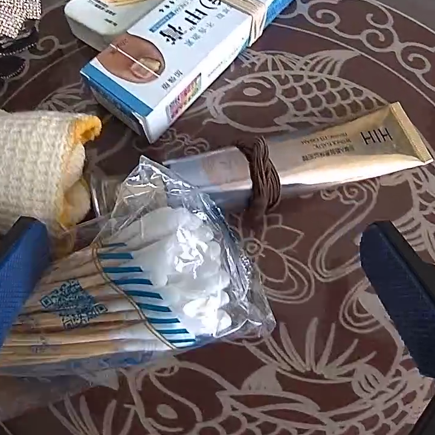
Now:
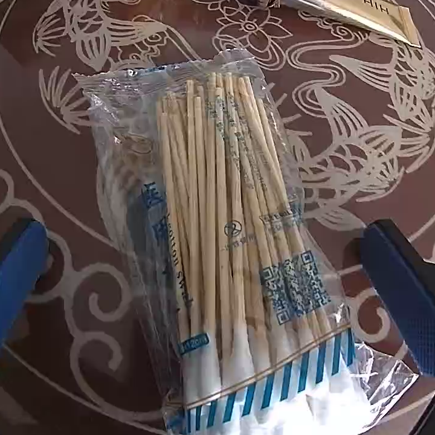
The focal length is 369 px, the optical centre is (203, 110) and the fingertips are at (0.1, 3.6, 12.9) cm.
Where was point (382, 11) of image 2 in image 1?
[385, 138]
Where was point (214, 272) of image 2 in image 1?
out of view
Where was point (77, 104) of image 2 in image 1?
out of view
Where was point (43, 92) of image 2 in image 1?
[73, 430]
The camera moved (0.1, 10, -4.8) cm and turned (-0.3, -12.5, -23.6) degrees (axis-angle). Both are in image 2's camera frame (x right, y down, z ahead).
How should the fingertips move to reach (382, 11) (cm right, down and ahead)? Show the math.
Same point in image 1: (385, 138)
Lens distortion: too large to triangulate
Depth by eye ≈ 17.3 cm
Right of the camera ≈ 9.4 cm
Down from the camera ≈ -5.2 cm
Offset = (right, down, depth) - fingertips = (9.4, -5.2, 17.3) - (0.1, 3.6, 12.9) = (9.3, -8.8, 4.4) cm
If I closed now, would that point be between the fingertips? no
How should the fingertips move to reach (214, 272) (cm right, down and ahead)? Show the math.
Same point in image 1: out of view, so can't triangulate
Depth by eye ≈ 8.9 cm
Right of the camera ≈ 0.3 cm
Down from the camera ≈ 4.2 cm
Offset = (right, down, depth) - fingertips = (0.3, 4.2, 8.9) - (0.1, 3.6, 12.9) = (0.2, 0.6, -4.0) cm
If I closed now, would that point be between the fingertips? maybe
